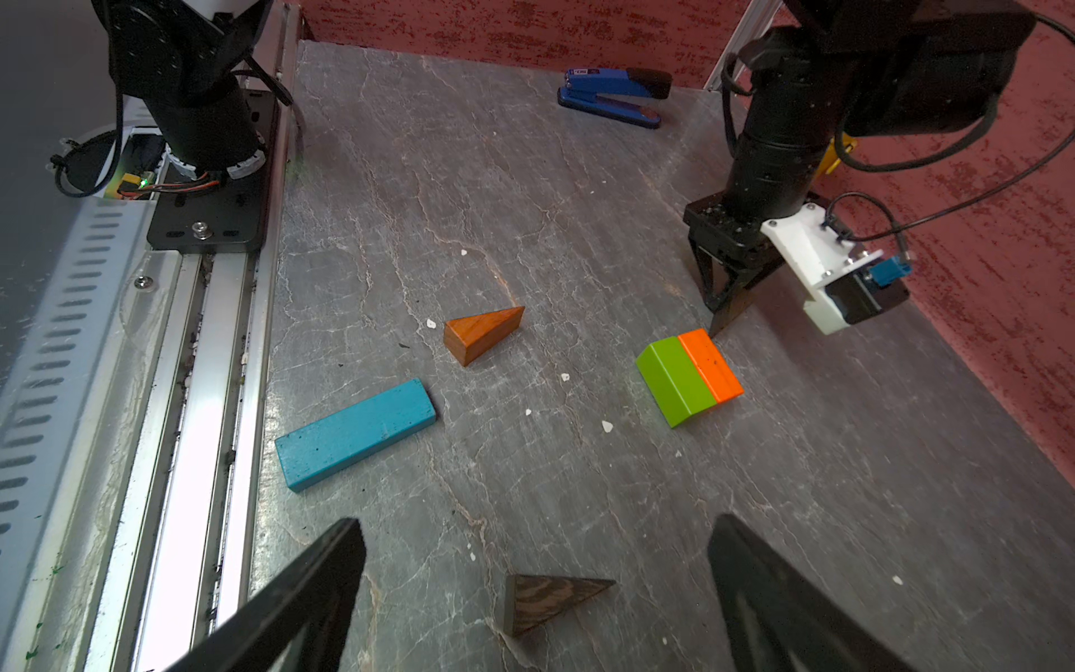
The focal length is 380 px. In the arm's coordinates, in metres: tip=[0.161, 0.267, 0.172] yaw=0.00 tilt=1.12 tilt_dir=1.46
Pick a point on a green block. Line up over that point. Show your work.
Green block: at (677, 386)
Spot straight below the gripper: (470, 592)
Error right in the image ~ 0.143 m
Error up in the image ~ 0.127 m
Image right, in the arm's axes = (cos(yaw), sin(yaw)) = (cos(0.00), sin(0.00)) = (1.000, 0.000)
Image up, in the arm's axes = (-sin(yaw), cos(yaw)) = (0.000, 1.000)
Move = error right * image right + error up * image up = 0.143 * (1.000, 0.000) + 0.127 * (0.000, 1.000) = (0.143, 0.127) m
Goal = tip + move = (0.161, 0.267) + (0.143, 0.127) = (0.304, 0.394) m
Length of the move = sqrt(0.143**2 + 0.127**2) = 0.191 m
Lined up before moving (within 0.02 m)? 0.191 >= 0.02, so no
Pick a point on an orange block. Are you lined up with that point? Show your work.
Orange block: at (711, 365)
Spot straight below the gripper: (470, 592)
Error right in the image ~ 0.178 m
Error up in the image ~ 0.148 m
Image right, in the arm's axes = (cos(yaw), sin(yaw)) = (cos(0.00), sin(0.00)) = (1.000, 0.000)
Image up, in the arm's axes = (-sin(yaw), cos(yaw)) = (0.000, 1.000)
Move = error right * image right + error up * image up = 0.178 * (1.000, 0.000) + 0.148 * (0.000, 1.000) = (0.178, 0.148) m
Goal = tip + move = (0.161, 0.267) + (0.178, 0.148) = (0.339, 0.415) m
Length of the move = sqrt(0.178**2 + 0.148**2) = 0.231 m
Lined up (within 0.02 m)? 0.231 >= 0.02, so no
